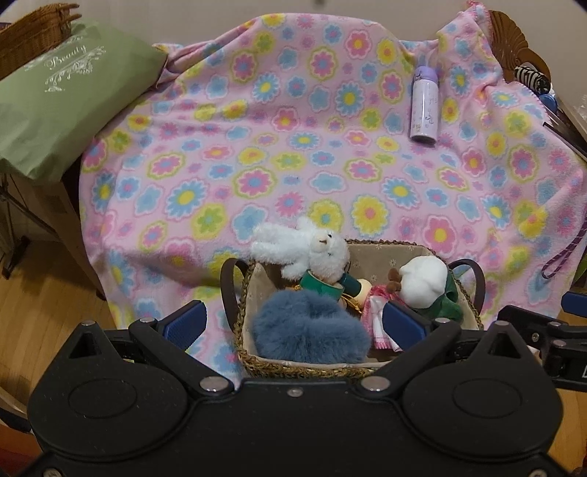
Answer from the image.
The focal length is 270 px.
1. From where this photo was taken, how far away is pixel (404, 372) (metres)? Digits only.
0.063
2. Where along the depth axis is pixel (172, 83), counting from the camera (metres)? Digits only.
0.549
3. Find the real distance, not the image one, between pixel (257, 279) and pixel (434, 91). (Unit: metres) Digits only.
0.561
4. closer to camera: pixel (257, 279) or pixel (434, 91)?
pixel (257, 279)
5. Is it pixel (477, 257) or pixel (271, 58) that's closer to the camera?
pixel (477, 257)
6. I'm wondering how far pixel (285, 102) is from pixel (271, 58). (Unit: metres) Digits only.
0.114
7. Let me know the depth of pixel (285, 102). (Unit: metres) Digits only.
0.548
